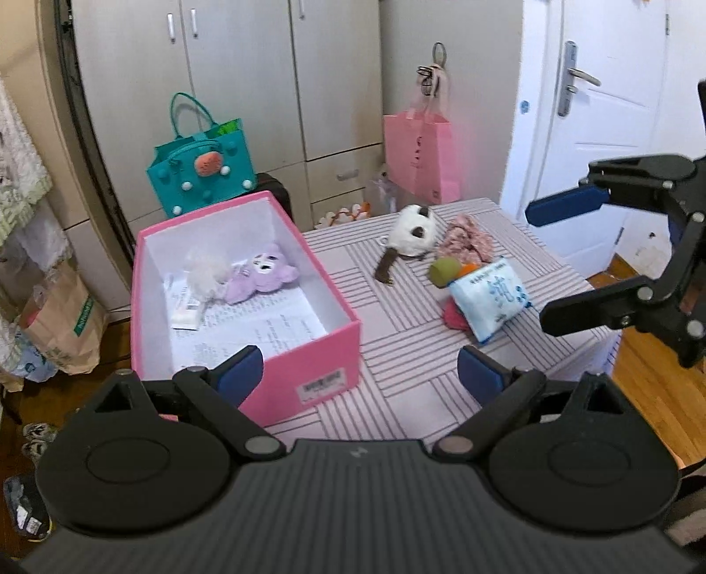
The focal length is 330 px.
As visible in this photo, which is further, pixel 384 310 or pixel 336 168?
pixel 336 168

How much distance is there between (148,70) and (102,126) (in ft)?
0.752

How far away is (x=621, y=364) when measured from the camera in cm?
102.7

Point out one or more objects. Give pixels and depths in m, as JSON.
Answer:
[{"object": "white door", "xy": [608, 132], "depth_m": 0.817}, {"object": "green ball", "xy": [443, 270], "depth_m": 0.444}, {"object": "purple plush", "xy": [260, 275], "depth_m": 0.438}, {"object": "teal bag", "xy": [203, 170], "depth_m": 0.812}, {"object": "pink box", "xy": [308, 373], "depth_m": 0.283}, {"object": "small white packet", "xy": [185, 316], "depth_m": 0.399}]

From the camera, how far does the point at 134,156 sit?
0.849 m

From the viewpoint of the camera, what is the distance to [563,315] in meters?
0.116

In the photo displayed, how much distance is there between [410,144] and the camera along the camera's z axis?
40.31 inches

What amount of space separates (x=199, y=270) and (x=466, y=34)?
0.889 meters

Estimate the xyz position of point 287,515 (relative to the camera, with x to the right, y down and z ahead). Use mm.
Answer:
(-11, 39, 42)

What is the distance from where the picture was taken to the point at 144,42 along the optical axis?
651mm

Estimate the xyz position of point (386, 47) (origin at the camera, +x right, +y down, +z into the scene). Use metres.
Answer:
(0.118, -0.891, 1.081)

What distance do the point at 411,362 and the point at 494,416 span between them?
31.0cm

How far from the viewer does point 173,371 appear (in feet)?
1.144

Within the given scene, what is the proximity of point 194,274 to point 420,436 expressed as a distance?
1.134 feet

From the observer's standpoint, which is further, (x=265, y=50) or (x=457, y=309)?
(x=265, y=50)

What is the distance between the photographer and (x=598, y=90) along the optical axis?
0.699 m

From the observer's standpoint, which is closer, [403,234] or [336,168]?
[403,234]

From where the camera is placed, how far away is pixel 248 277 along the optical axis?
0.440 meters
